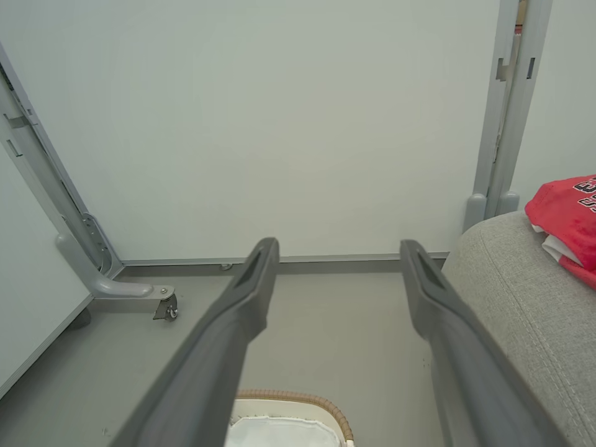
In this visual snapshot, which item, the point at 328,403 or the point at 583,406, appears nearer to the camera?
the point at 583,406

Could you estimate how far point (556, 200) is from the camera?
0.999 feet

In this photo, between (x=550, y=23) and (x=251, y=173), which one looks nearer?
(x=550, y=23)

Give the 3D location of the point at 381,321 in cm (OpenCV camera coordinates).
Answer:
(20.0, 23.5, 69.2)

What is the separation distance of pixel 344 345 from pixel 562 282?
0.480 metres

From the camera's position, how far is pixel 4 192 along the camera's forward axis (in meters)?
0.655

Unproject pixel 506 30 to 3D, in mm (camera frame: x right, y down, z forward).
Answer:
(363, -339, 502)

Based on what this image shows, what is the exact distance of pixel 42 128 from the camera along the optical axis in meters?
0.774

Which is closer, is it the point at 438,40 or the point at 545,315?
the point at 545,315

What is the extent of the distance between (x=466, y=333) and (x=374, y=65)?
61.0cm

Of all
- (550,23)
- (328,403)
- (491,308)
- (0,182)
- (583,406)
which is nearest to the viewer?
(583,406)

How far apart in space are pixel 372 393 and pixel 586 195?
48.0 centimetres

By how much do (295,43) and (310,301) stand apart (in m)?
0.581

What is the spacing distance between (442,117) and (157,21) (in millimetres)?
577

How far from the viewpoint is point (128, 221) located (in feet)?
2.862

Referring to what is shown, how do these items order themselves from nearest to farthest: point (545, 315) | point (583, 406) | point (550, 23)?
point (583, 406) → point (545, 315) → point (550, 23)

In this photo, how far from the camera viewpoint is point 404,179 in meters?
0.665

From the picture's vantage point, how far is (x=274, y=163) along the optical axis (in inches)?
27.90

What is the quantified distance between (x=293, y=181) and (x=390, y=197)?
8.98 inches

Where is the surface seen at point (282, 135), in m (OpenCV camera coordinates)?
(-0.032, -0.189, 0.673)

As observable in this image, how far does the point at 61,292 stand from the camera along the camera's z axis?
75.6 cm

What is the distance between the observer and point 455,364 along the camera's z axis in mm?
64

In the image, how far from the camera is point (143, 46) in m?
0.639
